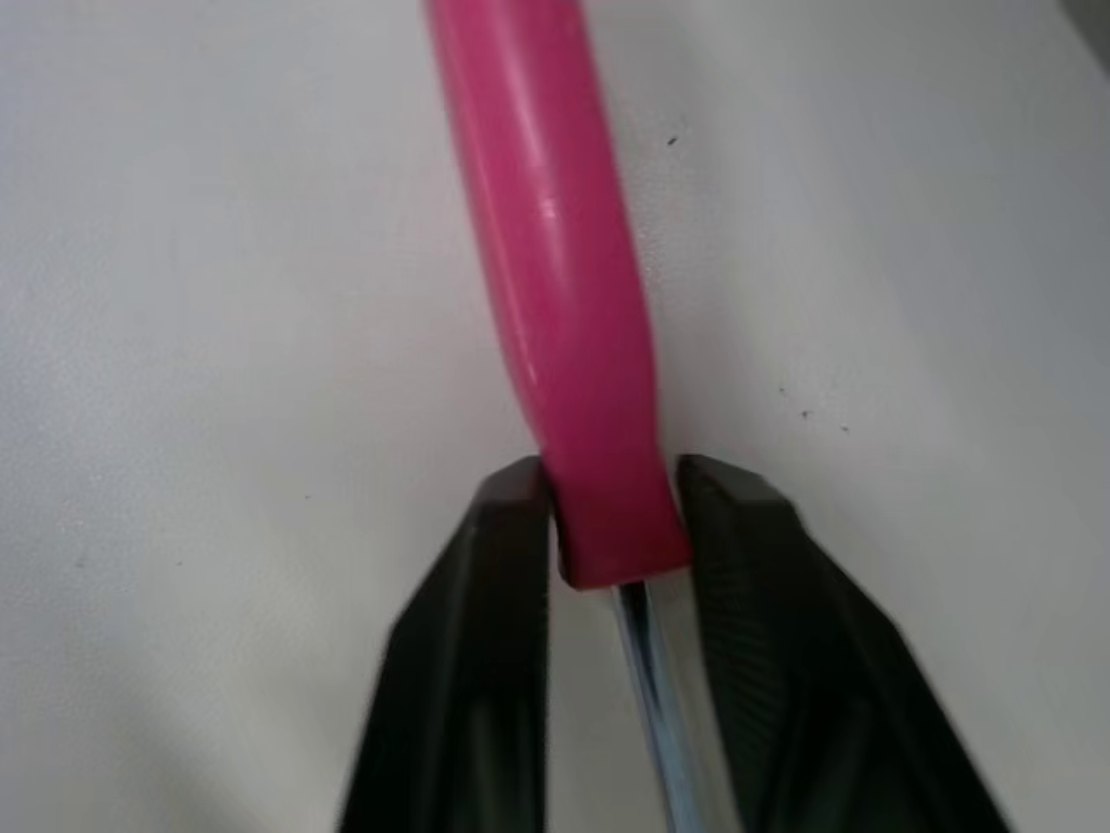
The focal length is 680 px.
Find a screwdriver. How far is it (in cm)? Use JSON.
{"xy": [547, 259], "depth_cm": 8.1}
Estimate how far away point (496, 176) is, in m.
0.08
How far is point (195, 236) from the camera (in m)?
0.10
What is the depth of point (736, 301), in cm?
10.2
